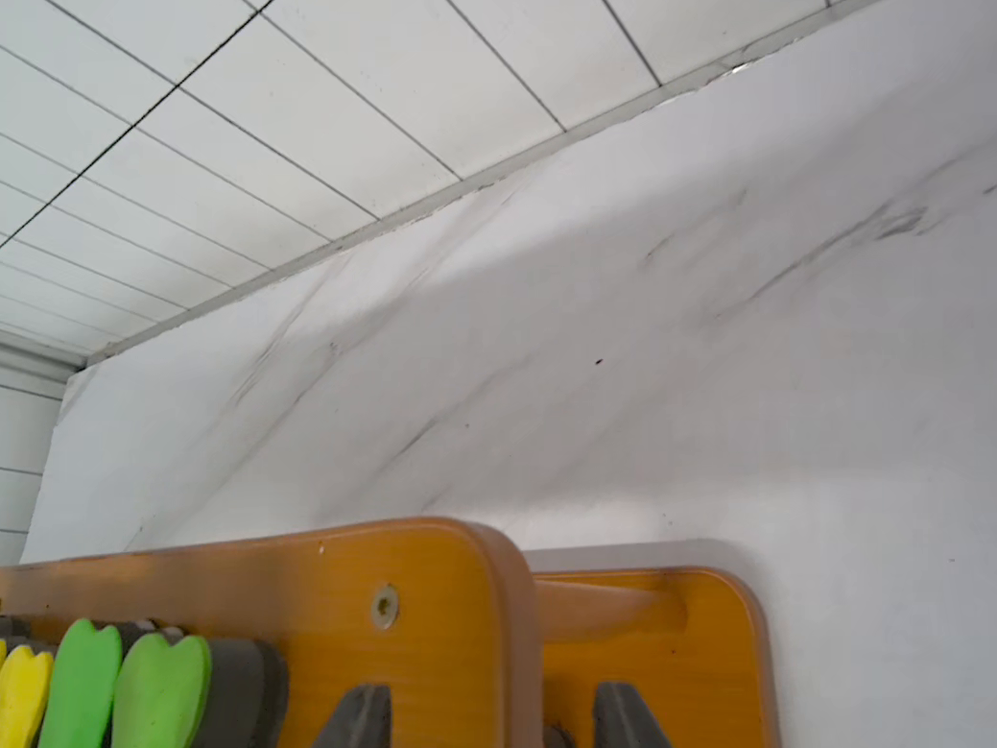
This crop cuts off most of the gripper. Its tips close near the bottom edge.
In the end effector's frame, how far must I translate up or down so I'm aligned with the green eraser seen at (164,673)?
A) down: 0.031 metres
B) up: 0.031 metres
A
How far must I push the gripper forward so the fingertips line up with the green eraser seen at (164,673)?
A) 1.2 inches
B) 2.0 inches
A
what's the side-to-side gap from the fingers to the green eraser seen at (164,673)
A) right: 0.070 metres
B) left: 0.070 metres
B
